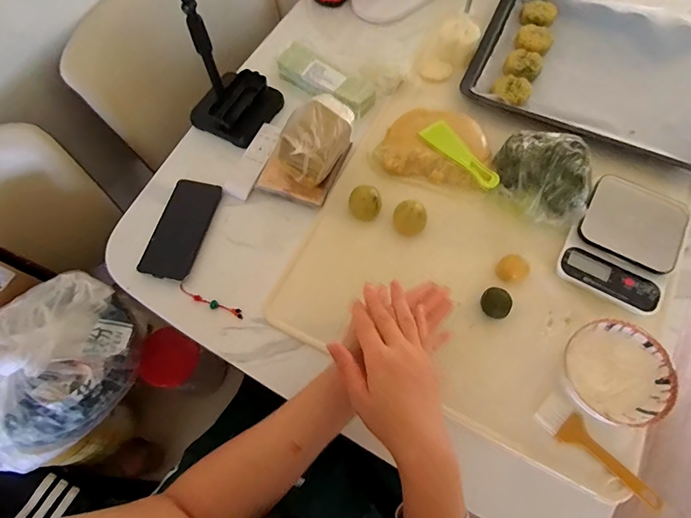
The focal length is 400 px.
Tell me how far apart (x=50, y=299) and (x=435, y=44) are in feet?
2.472

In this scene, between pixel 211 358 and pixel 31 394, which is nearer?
pixel 31 394

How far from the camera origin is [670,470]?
44.28 inches

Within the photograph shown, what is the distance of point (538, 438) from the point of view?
0.485 metres

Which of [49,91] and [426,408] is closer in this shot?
[426,408]

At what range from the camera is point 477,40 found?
0.688 metres

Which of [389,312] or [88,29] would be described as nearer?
[389,312]

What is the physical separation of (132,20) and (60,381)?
0.591 meters

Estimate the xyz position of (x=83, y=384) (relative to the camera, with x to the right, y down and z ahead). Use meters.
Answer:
(-0.342, 0.163, 0.511)

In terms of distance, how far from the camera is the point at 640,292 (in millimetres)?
533

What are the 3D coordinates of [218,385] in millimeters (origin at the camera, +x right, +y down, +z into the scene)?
(-250, 249, 781)

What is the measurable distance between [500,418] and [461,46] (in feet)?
1.942

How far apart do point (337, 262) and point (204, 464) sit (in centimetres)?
29.9

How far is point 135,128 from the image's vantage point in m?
0.757

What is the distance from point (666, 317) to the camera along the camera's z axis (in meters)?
0.536

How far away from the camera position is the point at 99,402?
1.772 ft

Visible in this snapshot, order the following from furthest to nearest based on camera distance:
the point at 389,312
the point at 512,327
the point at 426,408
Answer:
the point at 512,327
the point at 389,312
the point at 426,408

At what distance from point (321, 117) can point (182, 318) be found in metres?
0.334

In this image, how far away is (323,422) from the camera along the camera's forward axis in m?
0.421

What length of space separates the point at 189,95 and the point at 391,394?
27.71 inches

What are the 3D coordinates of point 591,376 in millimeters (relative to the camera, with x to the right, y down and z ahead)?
(288, 139, 481)

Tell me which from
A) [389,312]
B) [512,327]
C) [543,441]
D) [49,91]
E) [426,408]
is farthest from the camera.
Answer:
[49,91]

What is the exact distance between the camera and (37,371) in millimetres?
494
